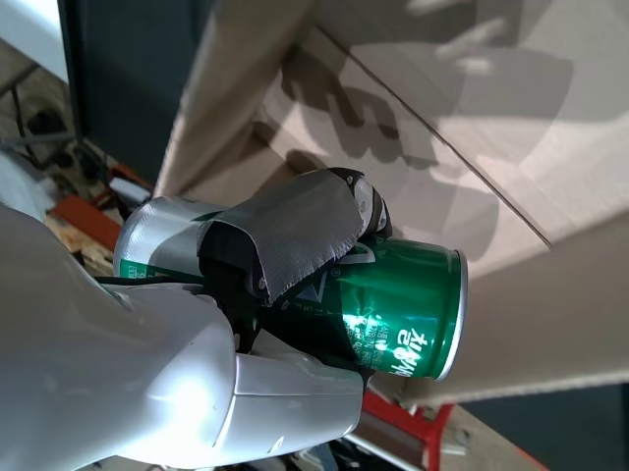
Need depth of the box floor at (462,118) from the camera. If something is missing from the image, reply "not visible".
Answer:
19.3 centimeters
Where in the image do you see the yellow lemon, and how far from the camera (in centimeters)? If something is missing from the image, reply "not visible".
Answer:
not visible
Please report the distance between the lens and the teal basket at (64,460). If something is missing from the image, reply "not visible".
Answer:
not visible
